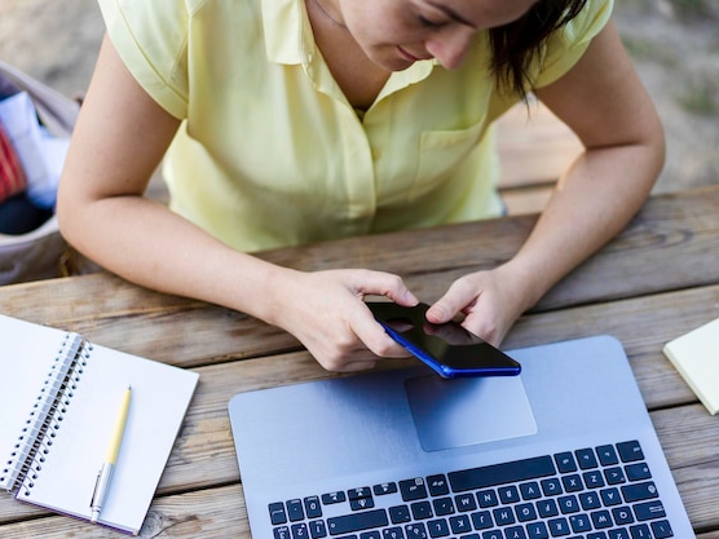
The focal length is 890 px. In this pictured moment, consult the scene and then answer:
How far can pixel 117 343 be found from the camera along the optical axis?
1022mm

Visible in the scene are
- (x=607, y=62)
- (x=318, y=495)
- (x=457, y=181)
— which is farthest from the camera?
(x=457, y=181)

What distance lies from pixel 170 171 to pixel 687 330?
2.71 feet

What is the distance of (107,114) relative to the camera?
99cm

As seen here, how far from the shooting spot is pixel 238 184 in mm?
1182

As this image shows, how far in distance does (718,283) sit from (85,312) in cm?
79

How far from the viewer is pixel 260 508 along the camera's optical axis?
36.2 inches

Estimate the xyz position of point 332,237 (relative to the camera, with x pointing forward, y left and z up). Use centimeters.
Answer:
(126, 4, 5)

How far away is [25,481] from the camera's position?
0.91 metres

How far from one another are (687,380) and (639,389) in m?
0.06

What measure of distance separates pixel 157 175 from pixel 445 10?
45.6 inches

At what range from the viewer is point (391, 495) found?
3.07 ft

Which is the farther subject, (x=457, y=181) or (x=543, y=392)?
(x=457, y=181)

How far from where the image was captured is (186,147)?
1.26m

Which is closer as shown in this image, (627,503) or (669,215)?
(627,503)

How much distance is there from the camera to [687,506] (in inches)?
38.0

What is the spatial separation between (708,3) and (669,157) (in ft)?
1.72

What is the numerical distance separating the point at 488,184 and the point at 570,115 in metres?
0.31

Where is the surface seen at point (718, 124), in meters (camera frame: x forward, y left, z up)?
(2.23, -0.90, 0.37)

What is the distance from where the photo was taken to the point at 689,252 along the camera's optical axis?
1.15 m

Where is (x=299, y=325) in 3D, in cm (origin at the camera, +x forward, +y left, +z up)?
(100, 7, -6)

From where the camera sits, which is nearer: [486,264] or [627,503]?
[627,503]

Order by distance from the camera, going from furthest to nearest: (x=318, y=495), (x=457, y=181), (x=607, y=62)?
(x=457, y=181) > (x=607, y=62) > (x=318, y=495)
